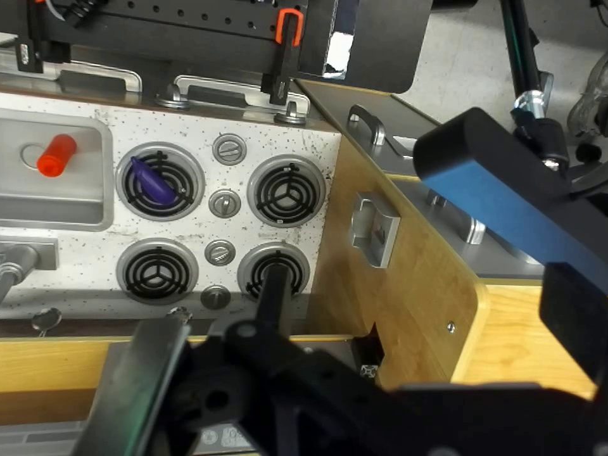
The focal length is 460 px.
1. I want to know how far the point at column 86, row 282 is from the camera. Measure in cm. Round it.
79 cm
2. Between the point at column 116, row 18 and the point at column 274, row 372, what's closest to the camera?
The point at column 274, row 372
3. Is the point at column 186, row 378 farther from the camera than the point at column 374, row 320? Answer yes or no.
No
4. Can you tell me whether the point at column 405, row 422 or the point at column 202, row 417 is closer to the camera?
The point at column 405, row 422
